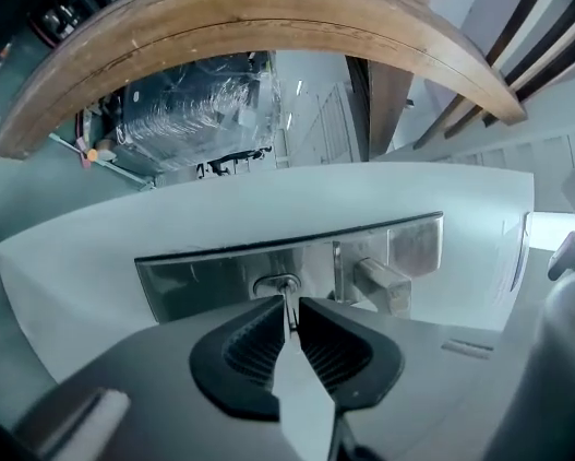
Compute the depth of the lock plate seen at x=204, y=274 in camera coordinates. Report lengths in centimeters. 12.2
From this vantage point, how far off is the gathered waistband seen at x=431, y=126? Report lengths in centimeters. no gathered waistband in this image
